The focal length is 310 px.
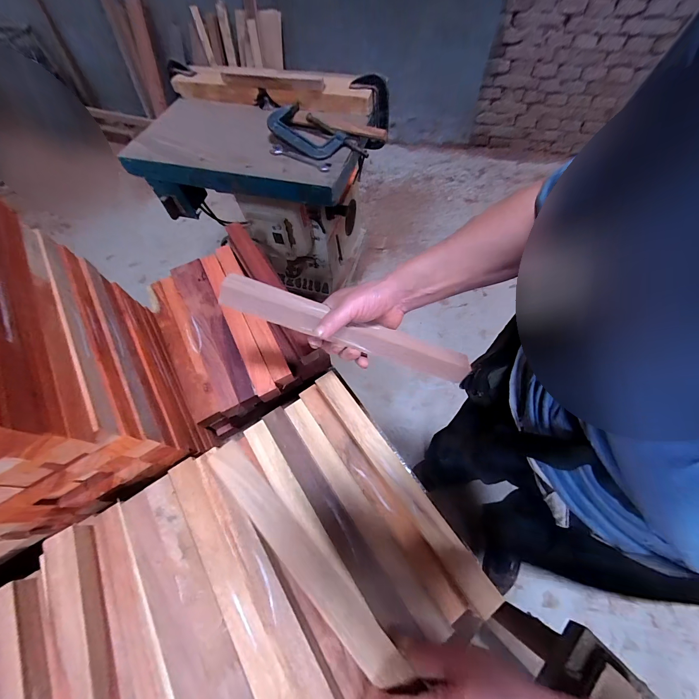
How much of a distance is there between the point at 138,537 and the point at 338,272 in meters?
1.220

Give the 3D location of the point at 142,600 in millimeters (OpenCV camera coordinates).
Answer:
(-211, 255, 319)

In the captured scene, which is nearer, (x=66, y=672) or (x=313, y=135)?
(x=66, y=672)

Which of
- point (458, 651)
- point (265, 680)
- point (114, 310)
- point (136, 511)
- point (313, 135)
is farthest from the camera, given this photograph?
point (313, 135)

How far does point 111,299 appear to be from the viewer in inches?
19.08

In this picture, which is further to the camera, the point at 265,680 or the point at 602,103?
the point at 602,103

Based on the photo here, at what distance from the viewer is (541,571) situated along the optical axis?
39.55 inches

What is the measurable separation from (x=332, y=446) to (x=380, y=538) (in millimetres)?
127

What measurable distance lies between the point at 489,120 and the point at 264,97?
1597 mm

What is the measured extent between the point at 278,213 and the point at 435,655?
1.128 m

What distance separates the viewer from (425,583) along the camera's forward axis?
0.365 meters

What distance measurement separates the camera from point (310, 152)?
2.574ft

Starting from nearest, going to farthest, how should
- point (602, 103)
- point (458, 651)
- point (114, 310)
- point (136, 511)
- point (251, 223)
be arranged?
1. point (458, 651)
2. point (136, 511)
3. point (114, 310)
4. point (251, 223)
5. point (602, 103)

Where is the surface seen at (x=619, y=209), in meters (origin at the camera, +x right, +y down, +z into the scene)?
(0.186, -0.097, 0.216)

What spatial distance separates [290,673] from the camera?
286 millimetres

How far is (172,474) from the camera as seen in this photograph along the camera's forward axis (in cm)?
37.6

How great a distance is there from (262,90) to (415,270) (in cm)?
88.1

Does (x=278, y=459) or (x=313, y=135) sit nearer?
(x=278, y=459)

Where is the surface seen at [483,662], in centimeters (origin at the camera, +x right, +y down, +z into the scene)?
(10.5, 24.5, 24.5)

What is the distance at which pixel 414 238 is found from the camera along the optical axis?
171.9 cm

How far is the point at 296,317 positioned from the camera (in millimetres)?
379

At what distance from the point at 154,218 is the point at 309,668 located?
2.024m

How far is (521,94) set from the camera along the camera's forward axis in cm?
174.4
